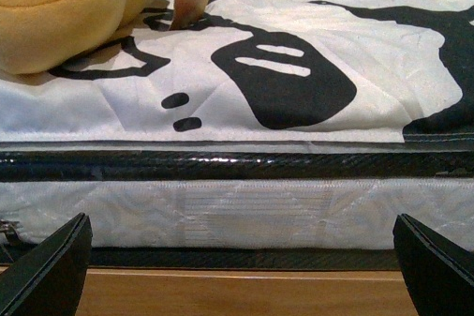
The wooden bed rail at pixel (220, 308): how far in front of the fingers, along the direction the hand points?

~0.073 m

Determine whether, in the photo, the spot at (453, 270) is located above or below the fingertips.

below

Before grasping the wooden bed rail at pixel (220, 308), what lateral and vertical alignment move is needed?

0.002 m to the left, 0.134 m down

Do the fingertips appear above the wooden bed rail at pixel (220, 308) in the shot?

yes

